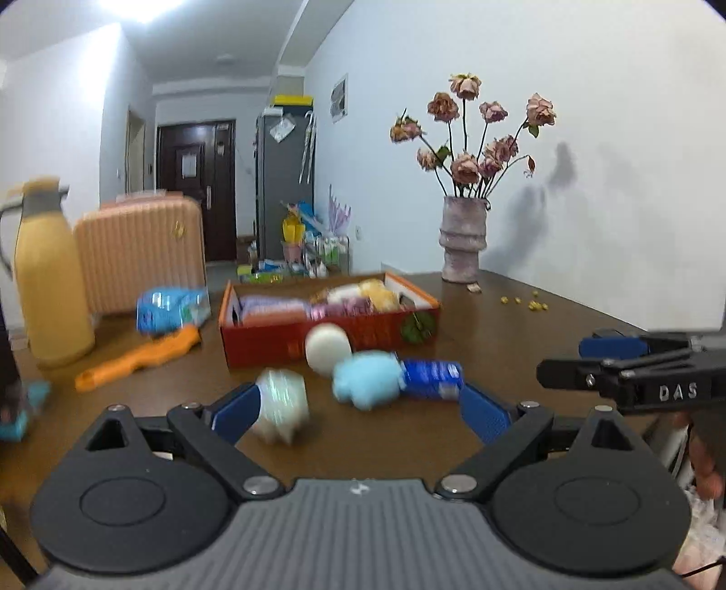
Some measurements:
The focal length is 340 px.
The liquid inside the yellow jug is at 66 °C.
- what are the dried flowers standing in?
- They're standing in a tall pinkish vase on the table.
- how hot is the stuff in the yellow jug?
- The liquid in the yellow jug is at 66 °C.
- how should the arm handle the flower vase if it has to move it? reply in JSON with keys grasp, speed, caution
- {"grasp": "around the vase body, not the stems", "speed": "slow", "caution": "keep it upright, it's top-heavy and dried petals can drop"}
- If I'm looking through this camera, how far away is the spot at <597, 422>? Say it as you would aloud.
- Three inches.
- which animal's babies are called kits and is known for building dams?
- The beaver
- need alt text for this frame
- A black gripper faces a brown table with a red open box, small crumpled and round items, a yellow jug and a vase of dried flowers.
